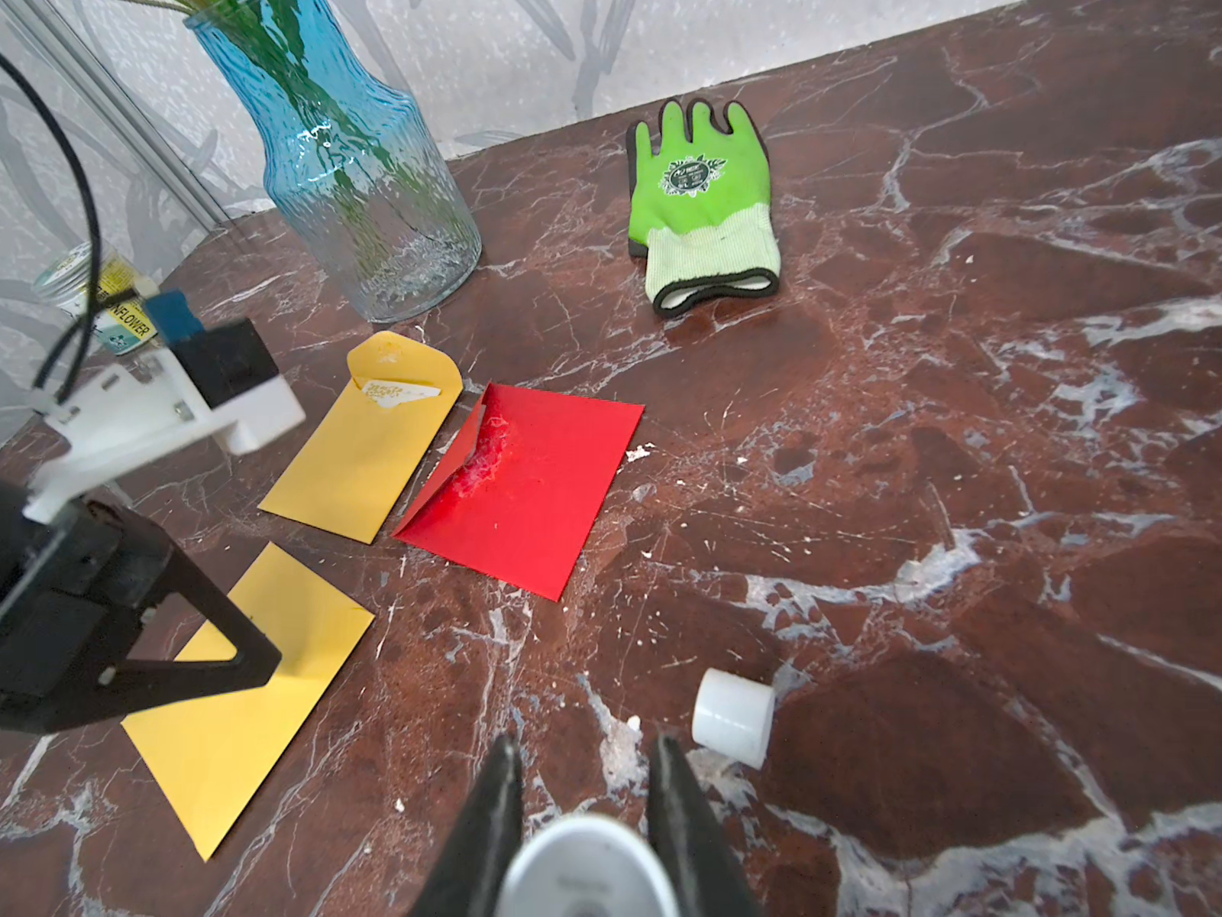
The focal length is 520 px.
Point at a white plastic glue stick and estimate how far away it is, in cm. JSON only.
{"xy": [585, 869], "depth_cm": 6.6}
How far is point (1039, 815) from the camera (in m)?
0.148
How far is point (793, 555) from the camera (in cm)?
21.2
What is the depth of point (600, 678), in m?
0.209
